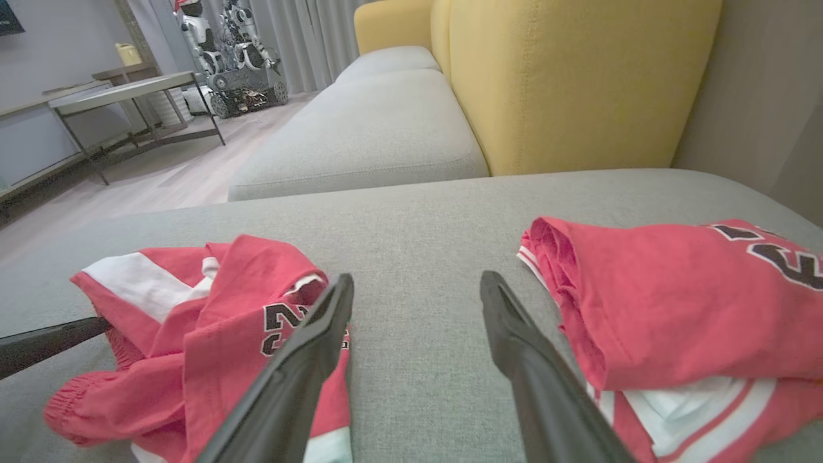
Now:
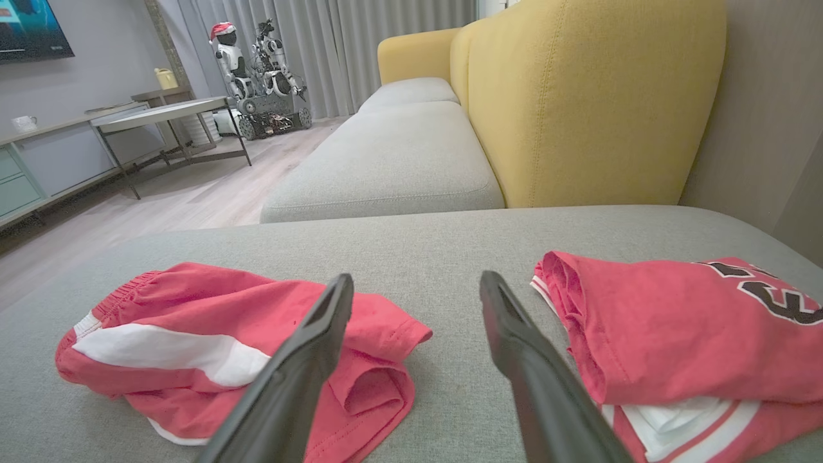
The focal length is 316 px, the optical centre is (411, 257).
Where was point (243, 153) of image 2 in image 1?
[215, 132]
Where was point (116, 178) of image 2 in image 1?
[81, 164]
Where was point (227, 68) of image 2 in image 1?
[194, 41]
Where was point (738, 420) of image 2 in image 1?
[754, 401]
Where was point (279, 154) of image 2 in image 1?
[254, 132]
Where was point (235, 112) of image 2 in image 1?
[206, 88]
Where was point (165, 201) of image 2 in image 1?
[135, 186]
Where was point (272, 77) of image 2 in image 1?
[243, 50]
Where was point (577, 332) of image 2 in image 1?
[570, 308]
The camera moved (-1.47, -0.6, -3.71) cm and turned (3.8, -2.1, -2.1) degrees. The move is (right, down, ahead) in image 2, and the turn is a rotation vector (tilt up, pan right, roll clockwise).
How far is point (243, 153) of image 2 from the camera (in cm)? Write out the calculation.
Match in image 1: (215, 132)
Lens distortion: small
Corrected for the turn = (215, 132) rotated by (-3.8, 2.1, 2.1) degrees = (239, 151)
Parallax in x = 239 - 243 = -4 px, too small to triangulate
Estimated depth ≈ 231.5 cm
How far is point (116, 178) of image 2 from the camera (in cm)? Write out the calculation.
Match in image 1: (81, 164)
Lens distortion: too large to triangulate
Estimated depth ≈ 244.8 cm
